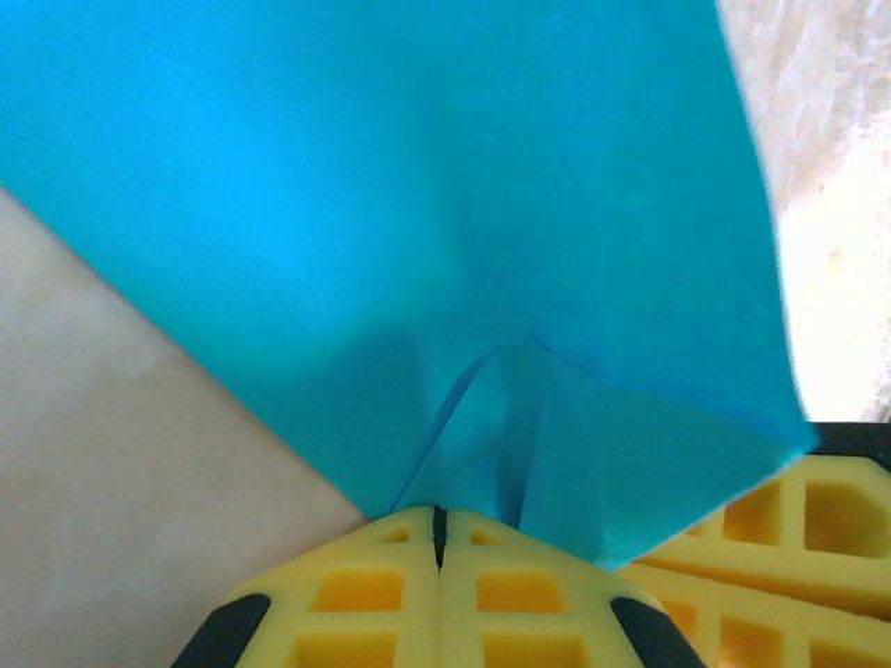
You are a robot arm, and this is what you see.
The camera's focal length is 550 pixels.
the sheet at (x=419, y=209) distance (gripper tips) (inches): 2.2
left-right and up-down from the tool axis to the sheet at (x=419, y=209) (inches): left 0.1, up 2.1
